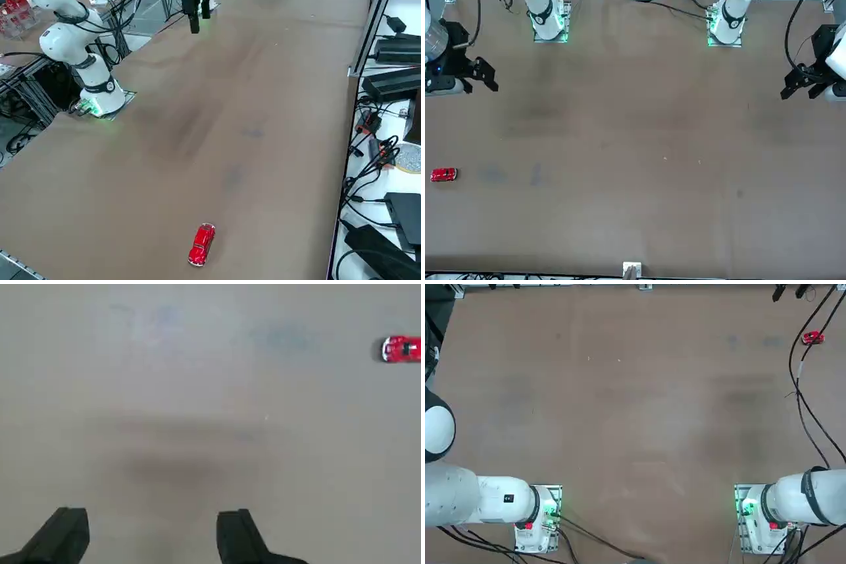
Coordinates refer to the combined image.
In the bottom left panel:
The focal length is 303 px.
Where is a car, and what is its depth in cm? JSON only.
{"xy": [403, 349], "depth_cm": 52.1}
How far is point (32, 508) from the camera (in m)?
0.579
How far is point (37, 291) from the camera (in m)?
0.514
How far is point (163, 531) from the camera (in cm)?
58.9
